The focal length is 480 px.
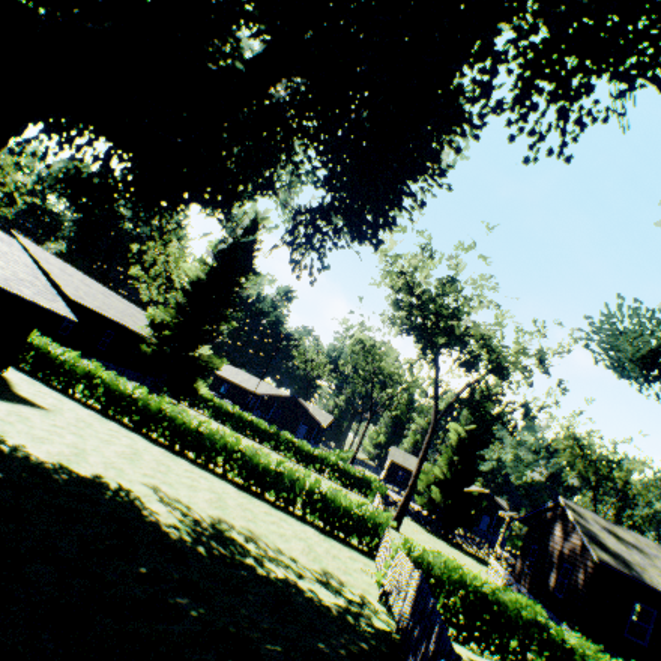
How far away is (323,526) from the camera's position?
76.3 ft

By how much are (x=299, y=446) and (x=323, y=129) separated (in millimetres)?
36293

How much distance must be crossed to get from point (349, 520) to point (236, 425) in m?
29.1

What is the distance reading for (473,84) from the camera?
13.9 meters

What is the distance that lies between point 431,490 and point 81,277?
3727cm

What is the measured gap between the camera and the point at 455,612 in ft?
51.4

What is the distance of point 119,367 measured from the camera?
1695 inches

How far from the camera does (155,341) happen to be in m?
44.0

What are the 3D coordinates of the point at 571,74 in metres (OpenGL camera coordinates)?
(5.10, 5.44, -9.90)

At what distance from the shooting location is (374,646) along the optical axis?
30.9 ft

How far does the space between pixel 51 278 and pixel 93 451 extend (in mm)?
19563

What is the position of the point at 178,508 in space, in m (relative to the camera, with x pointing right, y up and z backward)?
(-4.83, -5.63, -15.58)

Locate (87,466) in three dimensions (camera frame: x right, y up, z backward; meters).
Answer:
(-7.56, -4.21, -15.39)

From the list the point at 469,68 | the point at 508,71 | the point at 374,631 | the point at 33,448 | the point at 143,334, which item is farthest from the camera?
the point at 143,334

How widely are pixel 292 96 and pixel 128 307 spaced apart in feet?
110

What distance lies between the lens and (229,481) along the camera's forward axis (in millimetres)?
23514

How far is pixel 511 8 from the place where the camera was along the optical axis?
12.6 m

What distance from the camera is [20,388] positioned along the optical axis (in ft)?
70.7

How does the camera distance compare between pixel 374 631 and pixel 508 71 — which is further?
pixel 508 71

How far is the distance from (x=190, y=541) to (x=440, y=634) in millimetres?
7853

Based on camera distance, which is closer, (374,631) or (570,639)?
(374,631)

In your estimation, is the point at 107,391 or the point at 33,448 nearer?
the point at 33,448

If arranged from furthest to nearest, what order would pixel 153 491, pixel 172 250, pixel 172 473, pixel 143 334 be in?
1. pixel 172 250
2. pixel 143 334
3. pixel 172 473
4. pixel 153 491
